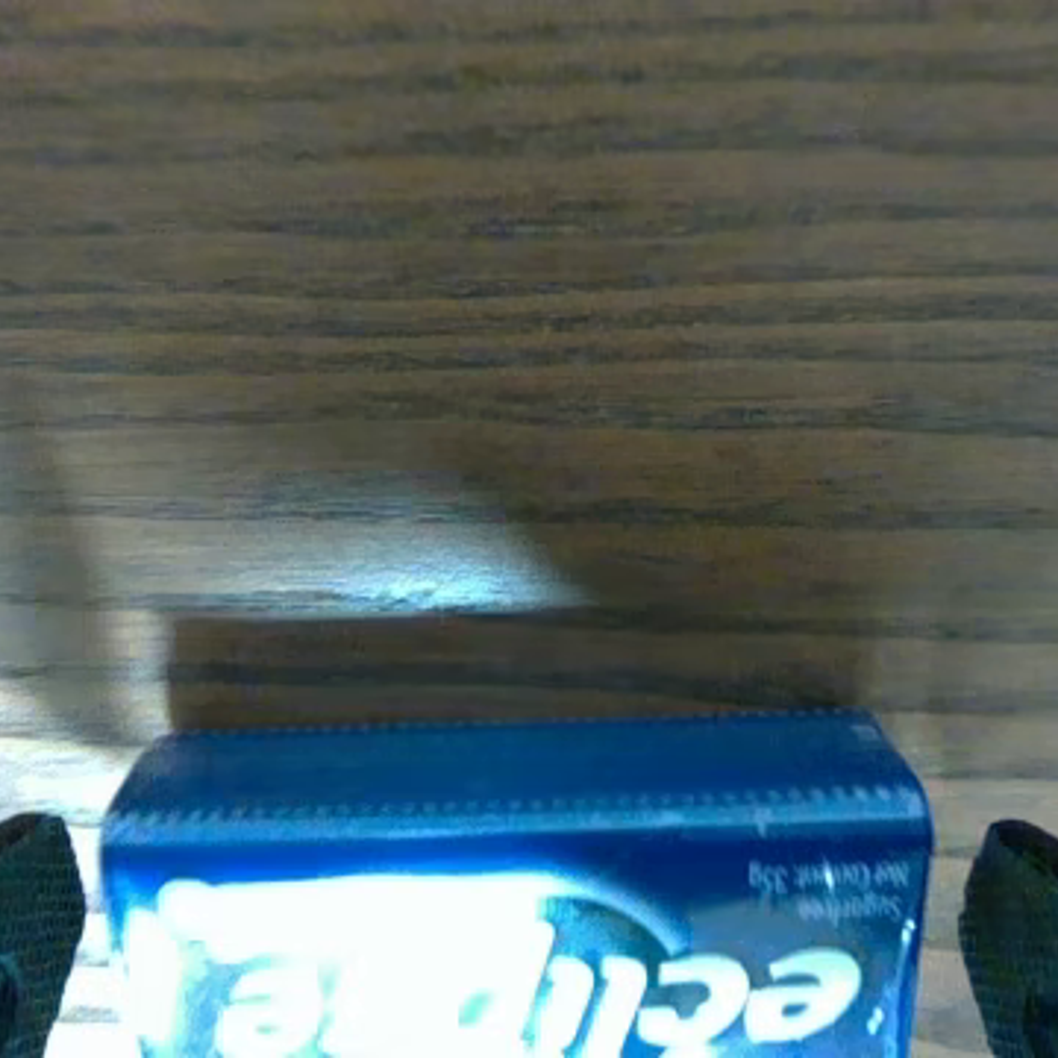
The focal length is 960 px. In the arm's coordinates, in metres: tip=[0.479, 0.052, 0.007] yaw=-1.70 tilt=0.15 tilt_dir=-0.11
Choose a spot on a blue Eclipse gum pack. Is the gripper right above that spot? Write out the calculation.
Blue Eclipse gum pack: at (595, 886)
Going straight down, the gripper lands at: (503, 868)
Error right in the image ≈ 0.009 m
Error up in the image ≈ 0.003 m
Image right, in the arm's axes = (cos(yaw), sin(yaw)) = (cos(-1.70), sin(-1.70)) = (-0.129, -0.992)
Image up, in the arm's axes = (-sin(yaw), cos(yaw)) = (0.992, -0.129)
Move = error right · image right + error up · image up = 0.009 · (-0.129, -0.992) + 0.003 · (0.992, -0.129) = (0.002, -0.009) m
Goal = tip + move = (0.479, 0.052) + (0.002, -0.009) = (0.481, 0.043) m
Distance to move = √(0.002² + (-0.009)²) = 0.009 m
Lined up (within 0.02 m)? 0.009 < 0.02, so yes
